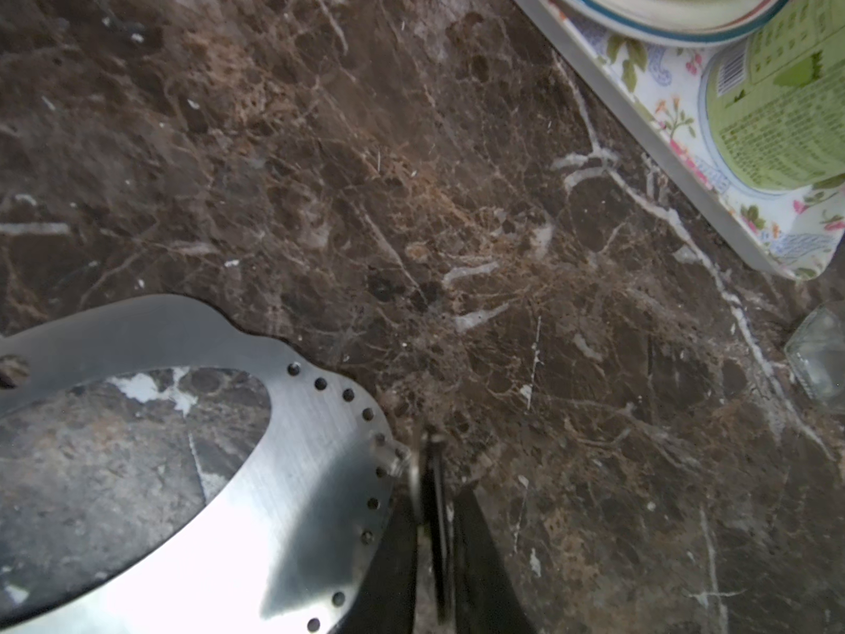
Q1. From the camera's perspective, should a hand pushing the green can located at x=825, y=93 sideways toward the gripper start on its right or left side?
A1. right

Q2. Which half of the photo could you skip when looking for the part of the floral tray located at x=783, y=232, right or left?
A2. left

